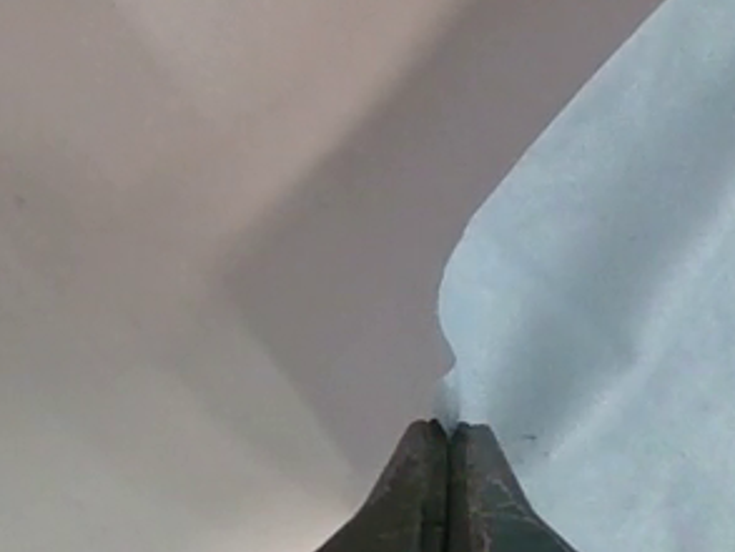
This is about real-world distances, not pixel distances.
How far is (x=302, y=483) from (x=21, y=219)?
0.201 ft

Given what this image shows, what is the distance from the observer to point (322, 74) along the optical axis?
0.589ft

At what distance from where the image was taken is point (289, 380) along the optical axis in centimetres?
18.0

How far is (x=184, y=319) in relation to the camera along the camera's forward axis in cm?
17.8

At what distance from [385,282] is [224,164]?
1.27 inches

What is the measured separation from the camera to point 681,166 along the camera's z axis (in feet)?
0.529

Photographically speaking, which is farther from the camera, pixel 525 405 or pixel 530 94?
pixel 530 94

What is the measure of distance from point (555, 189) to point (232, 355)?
60 mm

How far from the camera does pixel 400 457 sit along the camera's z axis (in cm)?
12.7

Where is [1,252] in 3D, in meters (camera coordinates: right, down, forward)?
(-0.057, -0.004, 0.174)

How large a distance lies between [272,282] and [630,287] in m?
0.058

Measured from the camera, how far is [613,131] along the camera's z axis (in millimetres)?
158

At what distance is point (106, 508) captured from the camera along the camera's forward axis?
0.177 metres

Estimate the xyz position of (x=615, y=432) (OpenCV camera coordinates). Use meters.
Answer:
(0.042, 0.027, 0.180)

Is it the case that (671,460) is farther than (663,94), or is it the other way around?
(671,460)

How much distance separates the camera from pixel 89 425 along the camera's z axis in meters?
0.177

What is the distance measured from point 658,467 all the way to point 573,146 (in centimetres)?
6.3

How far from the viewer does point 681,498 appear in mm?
186

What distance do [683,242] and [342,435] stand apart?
6.4cm

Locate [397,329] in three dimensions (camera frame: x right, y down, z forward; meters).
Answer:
(0.005, 0.009, 0.182)
